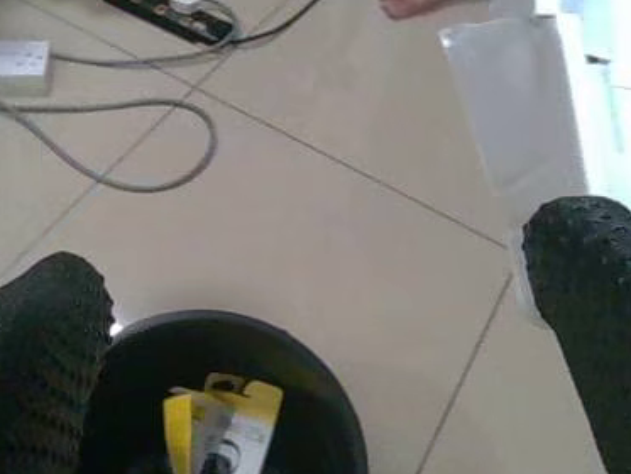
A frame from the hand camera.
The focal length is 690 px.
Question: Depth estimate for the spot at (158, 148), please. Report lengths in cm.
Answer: 100

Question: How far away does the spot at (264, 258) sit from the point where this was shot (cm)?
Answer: 93

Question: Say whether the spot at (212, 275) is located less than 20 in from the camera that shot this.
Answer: nope

